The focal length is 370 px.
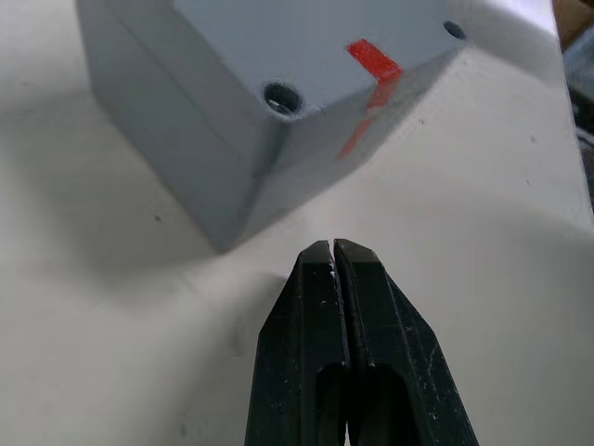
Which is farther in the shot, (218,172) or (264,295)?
(264,295)

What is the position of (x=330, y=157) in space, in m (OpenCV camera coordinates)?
(0.009, -0.017, 0.098)

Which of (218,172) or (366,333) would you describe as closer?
(366,333)

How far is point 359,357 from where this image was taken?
0.060 m

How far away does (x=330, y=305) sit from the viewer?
0.068 metres

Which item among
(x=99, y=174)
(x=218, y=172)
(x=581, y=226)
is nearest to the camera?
(x=218, y=172)

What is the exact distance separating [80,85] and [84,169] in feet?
0.108

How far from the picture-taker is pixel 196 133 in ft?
0.269

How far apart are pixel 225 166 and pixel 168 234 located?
3.8 cm

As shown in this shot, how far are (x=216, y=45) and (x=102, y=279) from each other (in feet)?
0.218

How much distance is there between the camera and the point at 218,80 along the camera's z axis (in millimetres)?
66

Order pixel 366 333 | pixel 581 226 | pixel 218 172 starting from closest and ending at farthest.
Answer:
pixel 366 333 → pixel 218 172 → pixel 581 226

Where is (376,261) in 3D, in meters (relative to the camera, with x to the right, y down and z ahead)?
(0.017, 0.008, 0.078)

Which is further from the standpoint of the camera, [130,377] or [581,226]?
[581,226]

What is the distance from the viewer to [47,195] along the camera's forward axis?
9.8cm

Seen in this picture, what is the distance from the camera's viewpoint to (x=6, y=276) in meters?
0.085

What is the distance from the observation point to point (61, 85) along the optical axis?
11.5 cm

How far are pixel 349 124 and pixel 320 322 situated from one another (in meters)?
0.047

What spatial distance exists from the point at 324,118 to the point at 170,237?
0.060 meters

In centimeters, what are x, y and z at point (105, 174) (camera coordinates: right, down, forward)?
(-5.7, -1.4, 10.7)

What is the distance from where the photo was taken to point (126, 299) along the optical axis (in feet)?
0.312

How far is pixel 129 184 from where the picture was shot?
0.357 feet

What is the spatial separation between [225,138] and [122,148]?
56mm
